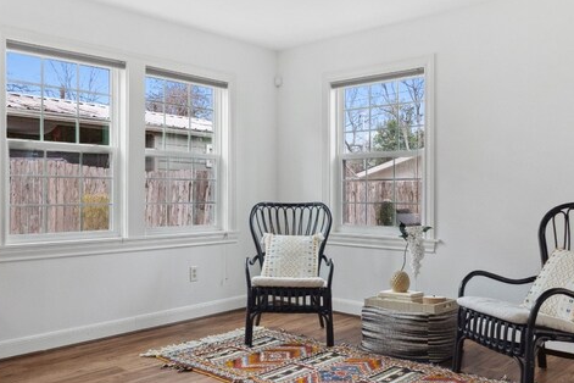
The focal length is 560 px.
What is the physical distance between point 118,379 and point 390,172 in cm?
280

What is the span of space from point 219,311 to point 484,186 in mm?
2476

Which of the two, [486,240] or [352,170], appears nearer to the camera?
[486,240]

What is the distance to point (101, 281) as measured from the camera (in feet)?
13.6

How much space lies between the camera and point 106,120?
4.28m

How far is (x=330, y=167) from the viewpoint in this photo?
5.20m

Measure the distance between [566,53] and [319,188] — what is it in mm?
2241

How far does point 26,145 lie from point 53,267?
2.86 feet

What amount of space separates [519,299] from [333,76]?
2.45 m

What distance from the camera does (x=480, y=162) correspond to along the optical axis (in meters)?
4.29

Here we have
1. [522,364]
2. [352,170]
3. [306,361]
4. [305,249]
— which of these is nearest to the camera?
[522,364]

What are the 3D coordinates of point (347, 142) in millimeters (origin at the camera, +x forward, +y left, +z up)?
(5180, -553, 449)

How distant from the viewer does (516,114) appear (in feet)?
13.6

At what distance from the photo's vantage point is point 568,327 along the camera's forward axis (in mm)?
2865

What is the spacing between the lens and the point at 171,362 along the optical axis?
3.51 m

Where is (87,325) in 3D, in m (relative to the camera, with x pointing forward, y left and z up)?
(4.04, 1.48, -0.99)

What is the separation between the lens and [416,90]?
473 centimetres

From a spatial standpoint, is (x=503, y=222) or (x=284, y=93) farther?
(x=284, y=93)

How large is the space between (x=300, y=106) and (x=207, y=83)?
0.95 meters

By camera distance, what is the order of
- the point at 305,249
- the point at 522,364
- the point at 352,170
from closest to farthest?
the point at 522,364
the point at 305,249
the point at 352,170

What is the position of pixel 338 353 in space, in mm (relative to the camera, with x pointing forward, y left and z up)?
(3767, -342, -1086)

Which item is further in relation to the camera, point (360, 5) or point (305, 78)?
point (305, 78)

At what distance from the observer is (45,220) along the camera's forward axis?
3914 millimetres
